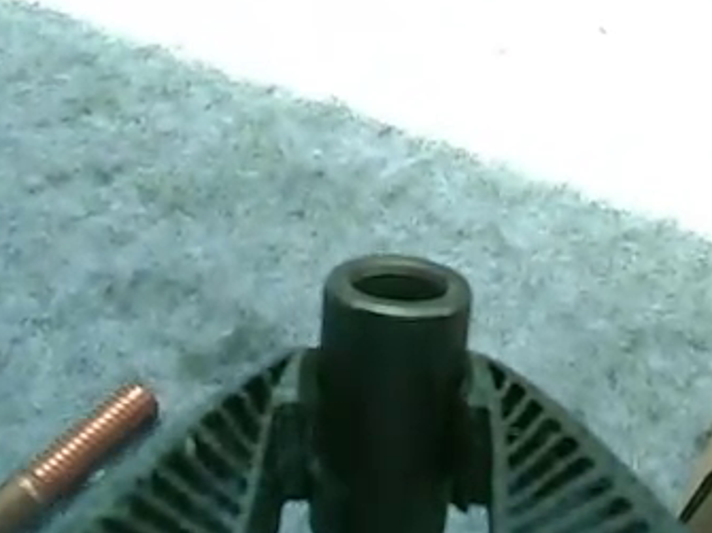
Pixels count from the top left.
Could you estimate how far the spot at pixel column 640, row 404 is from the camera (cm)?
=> 20.7
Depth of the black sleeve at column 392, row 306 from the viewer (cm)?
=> 12.1
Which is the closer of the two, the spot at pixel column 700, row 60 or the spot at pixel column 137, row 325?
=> spot at pixel column 137, row 325
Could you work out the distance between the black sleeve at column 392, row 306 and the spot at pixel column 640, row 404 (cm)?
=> 10.6
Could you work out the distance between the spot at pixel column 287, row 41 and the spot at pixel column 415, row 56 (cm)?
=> 3.7
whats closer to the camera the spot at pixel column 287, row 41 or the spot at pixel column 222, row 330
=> spot at pixel column 222, row 330
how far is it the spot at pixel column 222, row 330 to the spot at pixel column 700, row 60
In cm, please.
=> 15.0
